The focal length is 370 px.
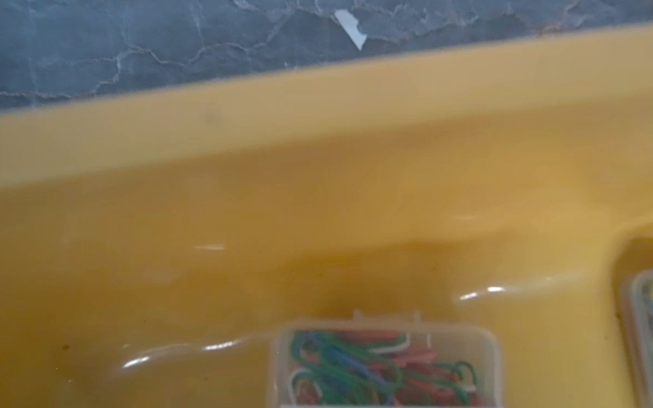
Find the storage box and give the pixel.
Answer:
(41, 320)

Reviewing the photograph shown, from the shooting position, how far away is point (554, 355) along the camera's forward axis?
87mm

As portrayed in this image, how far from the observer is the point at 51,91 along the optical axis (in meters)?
0.134

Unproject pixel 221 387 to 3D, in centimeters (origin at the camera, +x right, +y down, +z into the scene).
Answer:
(-2.7, 4.6, 10.0)

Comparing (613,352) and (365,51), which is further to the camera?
(365,51)

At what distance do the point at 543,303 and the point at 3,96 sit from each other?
6.70 inches

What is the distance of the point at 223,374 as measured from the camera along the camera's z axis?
100mm

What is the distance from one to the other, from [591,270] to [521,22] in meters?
0.078

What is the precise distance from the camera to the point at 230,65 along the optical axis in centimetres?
12.8

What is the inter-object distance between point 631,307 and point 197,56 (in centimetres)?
14.5

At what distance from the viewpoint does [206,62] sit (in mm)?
130

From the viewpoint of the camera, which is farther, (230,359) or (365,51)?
(365,51)

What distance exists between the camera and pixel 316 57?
0.125 metres

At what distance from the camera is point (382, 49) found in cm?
12.2

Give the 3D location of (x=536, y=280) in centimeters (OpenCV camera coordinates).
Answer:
(5.8, 2.0, 9.2)

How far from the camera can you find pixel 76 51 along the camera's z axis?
0.136 m
